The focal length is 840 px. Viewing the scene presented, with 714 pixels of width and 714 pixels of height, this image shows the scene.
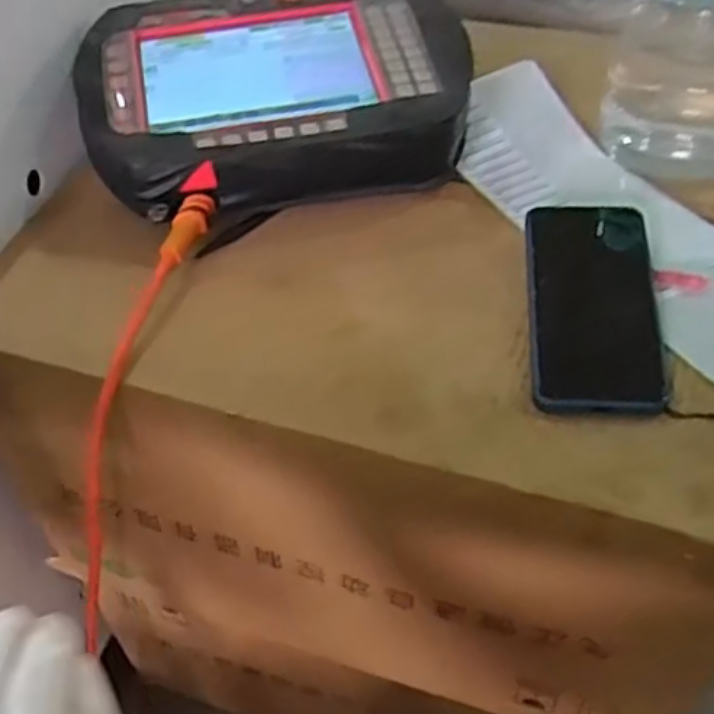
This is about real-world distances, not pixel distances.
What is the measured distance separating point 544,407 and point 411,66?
0.28 meters

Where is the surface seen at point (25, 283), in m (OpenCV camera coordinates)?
(-0.232, -0.051, 0.588)

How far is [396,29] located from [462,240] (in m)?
0.18

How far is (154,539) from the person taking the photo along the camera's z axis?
2.082ft

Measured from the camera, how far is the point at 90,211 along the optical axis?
0.63 metres

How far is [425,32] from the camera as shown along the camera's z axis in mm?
645

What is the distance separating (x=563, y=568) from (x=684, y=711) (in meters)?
0.18

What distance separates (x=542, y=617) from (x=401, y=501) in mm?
129

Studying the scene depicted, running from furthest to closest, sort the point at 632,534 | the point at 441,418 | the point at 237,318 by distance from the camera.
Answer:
1. the point at 237,318
2. the point at 441,418
3. the point at 632,534

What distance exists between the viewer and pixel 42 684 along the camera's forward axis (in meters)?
0.27

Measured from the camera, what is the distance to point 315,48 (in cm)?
65.4

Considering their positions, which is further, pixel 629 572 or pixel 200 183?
pixel 200 183

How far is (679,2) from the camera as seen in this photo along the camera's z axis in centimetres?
61.2

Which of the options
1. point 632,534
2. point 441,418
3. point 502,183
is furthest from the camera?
point 502,183

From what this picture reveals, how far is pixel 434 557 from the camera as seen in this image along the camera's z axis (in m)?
0.51

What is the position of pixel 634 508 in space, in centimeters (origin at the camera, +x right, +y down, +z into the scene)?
(14.7, 8.1, 44.3)

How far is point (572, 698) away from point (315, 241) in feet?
1.25

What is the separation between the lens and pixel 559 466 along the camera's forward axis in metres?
0.47

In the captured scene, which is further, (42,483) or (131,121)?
(42,483)

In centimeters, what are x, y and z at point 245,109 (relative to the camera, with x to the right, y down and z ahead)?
(-7.9, -17.4, 61.3)

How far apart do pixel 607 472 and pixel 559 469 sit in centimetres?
2.5

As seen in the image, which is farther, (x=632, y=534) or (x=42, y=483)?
(x=42, y=483)

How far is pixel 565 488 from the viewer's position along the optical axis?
0.46 metres
